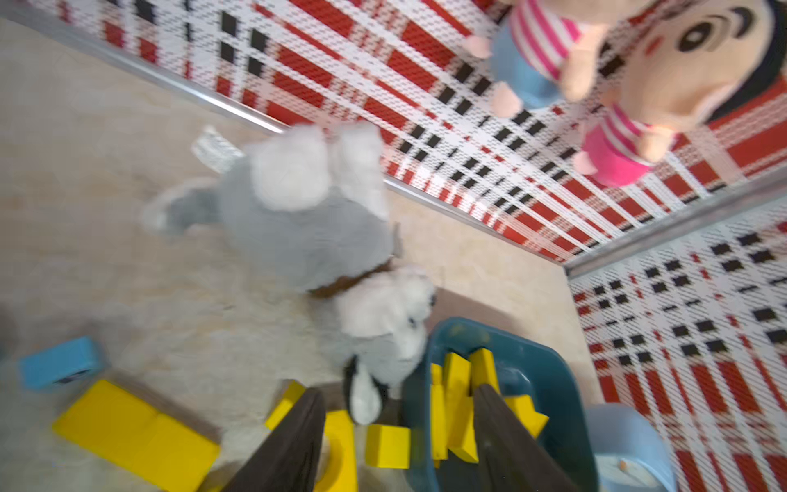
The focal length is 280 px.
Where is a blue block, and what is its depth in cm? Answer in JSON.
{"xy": [69, 361], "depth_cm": 17.0}
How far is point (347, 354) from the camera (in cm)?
22.2
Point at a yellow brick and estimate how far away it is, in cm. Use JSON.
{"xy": [386, 439], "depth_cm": 24.7}
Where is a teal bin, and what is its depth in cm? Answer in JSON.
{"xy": [534, 373], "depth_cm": 39.7}
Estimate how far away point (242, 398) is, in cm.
23.0
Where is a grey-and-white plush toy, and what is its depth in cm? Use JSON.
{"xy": [299, 206], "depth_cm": 21.8}
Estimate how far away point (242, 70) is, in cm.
35.5
